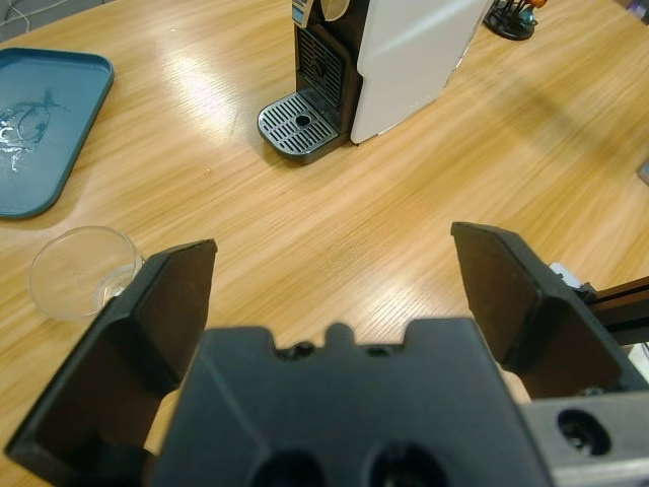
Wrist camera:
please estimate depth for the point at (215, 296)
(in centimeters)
30.4 cm
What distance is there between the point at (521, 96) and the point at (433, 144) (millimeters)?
203 mm
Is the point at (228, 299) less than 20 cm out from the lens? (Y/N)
N
